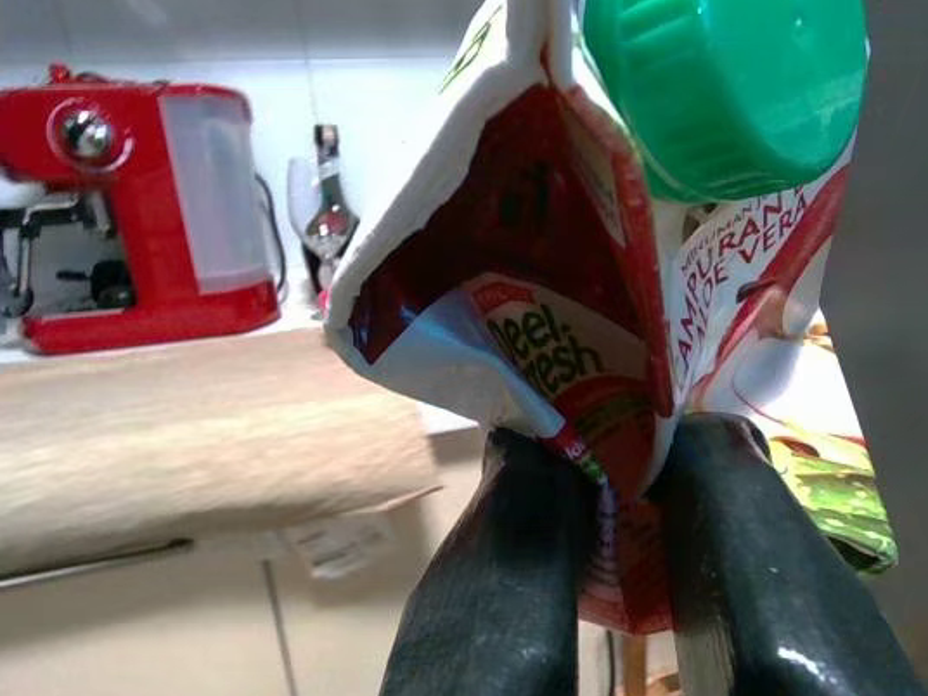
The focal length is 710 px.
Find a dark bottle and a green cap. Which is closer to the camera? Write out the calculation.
Dark bottle: at (333, 225), depth ≈ 92.7 cm
Green cap: at (729, 58), depth ≈ 6.1 cm
Depths: 6.1 < 92.7
Closer to the camera: green cap
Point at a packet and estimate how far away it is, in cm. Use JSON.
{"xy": [528, 295], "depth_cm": 7.5}
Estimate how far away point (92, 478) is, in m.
0.486
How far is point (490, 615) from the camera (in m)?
0.060
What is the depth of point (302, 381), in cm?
62.1
